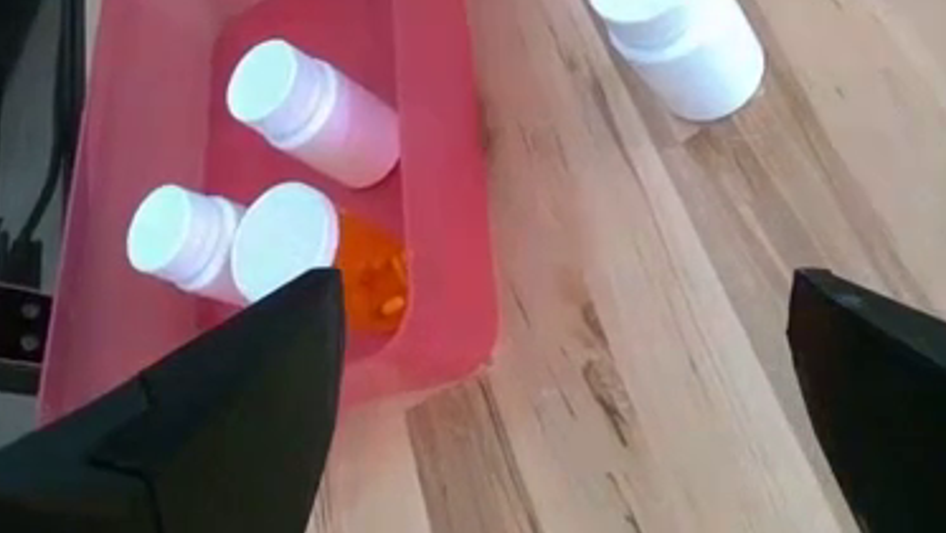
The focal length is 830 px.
Say the white bottle at (665,3) is blown rightward. Does it drift toward the middle or the edge of the image?
the edge

If the white bottle at (665,3) gets towed away from the middle of the image, which side goes first, right or left?
right

